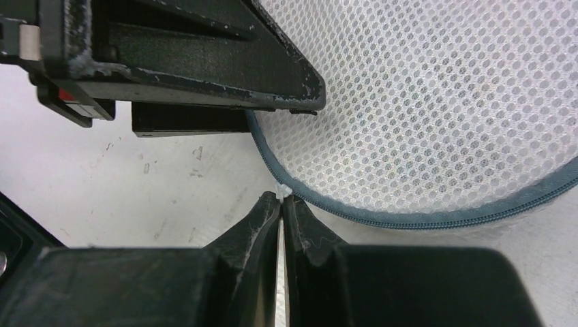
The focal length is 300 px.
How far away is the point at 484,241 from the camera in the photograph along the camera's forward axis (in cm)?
21.0

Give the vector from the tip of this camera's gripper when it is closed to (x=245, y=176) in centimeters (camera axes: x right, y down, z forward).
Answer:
(-3.5, -0.6, 12.3)

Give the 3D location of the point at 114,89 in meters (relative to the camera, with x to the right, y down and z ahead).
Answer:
(-0.049, -0.021, 0.083)

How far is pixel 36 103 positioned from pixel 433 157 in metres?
0.470

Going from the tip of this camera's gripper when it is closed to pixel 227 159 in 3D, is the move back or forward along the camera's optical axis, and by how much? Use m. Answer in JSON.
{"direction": "forward", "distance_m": 0.133}

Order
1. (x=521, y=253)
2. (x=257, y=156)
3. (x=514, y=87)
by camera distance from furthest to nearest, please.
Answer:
(x=257, y=156)
(x=521, y=253)
(x=514, y=87)

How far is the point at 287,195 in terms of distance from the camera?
0.127 m

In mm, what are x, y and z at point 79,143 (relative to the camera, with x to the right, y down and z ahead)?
(-240, -23, 339)

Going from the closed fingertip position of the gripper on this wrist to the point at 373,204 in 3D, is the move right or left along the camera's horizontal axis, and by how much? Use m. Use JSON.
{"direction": "right", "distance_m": 0.039}

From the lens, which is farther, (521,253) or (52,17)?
(521,253)

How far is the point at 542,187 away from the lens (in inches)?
4.03

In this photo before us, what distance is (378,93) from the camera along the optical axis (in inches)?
5.05

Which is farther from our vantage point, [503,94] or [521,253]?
[521,253]

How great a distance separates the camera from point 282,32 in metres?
0.110

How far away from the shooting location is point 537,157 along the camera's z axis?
106mm

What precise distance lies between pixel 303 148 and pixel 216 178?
0.534 feet

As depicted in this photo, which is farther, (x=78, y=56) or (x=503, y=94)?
(x=503, y=94)

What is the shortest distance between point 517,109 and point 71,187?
1.282ft

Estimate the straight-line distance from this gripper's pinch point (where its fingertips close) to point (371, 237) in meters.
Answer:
0.114

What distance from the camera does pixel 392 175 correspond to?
0.406 feet

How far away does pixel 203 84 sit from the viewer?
3.68 inches

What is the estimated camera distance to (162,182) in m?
0.294

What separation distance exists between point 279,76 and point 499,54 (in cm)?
8.7

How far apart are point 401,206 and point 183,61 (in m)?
0.098

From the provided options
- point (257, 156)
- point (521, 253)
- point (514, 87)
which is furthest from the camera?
point (257, 156)

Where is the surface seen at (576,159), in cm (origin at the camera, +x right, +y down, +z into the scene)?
(9.9, -0.1, 10.0)

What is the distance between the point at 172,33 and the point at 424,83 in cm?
9.8
